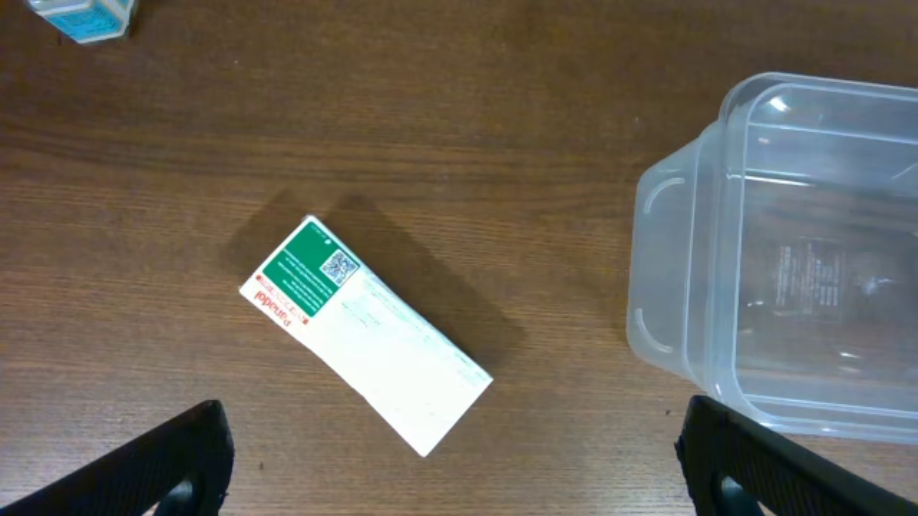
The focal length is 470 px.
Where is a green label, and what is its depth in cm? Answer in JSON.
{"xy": [313, 265], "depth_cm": 22.3}
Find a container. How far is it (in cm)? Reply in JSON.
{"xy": [772, 288], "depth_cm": 27.1}
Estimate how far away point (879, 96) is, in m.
0.175
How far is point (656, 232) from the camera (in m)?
0.264
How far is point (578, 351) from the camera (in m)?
0.261
